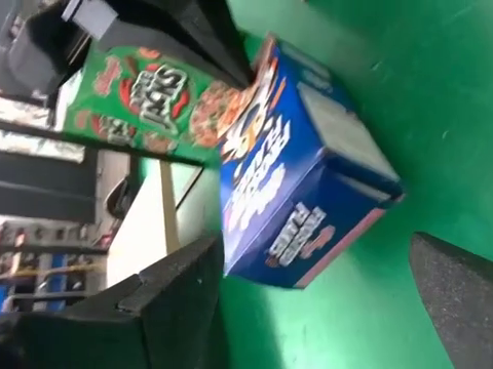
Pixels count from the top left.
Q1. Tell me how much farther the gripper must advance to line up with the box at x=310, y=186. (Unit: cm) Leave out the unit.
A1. 1.4

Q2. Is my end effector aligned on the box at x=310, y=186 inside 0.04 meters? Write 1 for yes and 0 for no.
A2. 1

